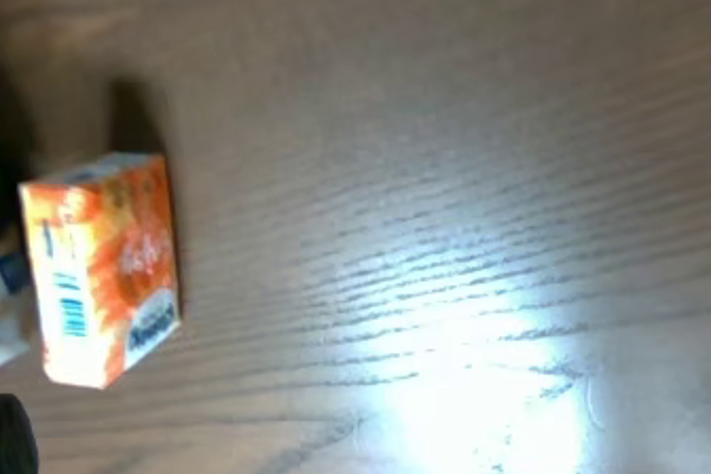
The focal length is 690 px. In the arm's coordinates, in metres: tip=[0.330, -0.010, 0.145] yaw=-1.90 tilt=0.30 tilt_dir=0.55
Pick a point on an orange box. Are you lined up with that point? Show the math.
Orange box: at (98, 206)
Spot straight below the gripper: (467, 186)
Error right in the image ≈ -0.117 m
Error up in the image ≈ -0.003 m
Image right, in the arm's axes = (cos(yaw), sin(yaw)) = (cos(-1.90), sin(-1.90)) = (-0.323, -0.946)
Image up, in the arm's axes = (-sin(yaw), cos(yaw)) = (0.946, -0.323)
Move = error right · image right + error up · image up = -0.117 · (-0.323, -0.946) + (-0.003) · (0.946, -0.323) = (0.035, 0.112) m
Goal = tip + move = (0.330, -0.010) + (0.035, 0.112) = (0.365, 0.102) m
Length of the move = √(0.035² + 0.112²) = 0.117 m
Lined up (within 0.02 m)? 0.117 ≥ 0.02, so no
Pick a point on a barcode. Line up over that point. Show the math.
Barcode: at (64, 280)
Spot straight below the gripper: (467, 186)
Error right in the image ≈ -0.129 m
Error up in the image ≈ -0.028 m
Image right, in the arm's axes = (cos(yaw), sin(yaw)) = (cos(-1.90), sin(-1.90)) = (-0.323, -0.946)
Image up, in the arm's axes = (-sin(yaw), cos(yaw)) = (0.946, -0.323)
Move = error right · image right + error up · image up = -0.129 · (-0.323, -0.946) + (-0.028) · (0.946, -0.323) = (0.015, 0.131) m
Goal = tip + move = (0.330, -0.010) + (0.015, 0.131) = (0.345, 0.121) m
Length of the move = √(0.015² + 0.131²) = 0.132 m
Lined up before the move (within 0.02 m)? 0.132 ≥ 0.02, so no
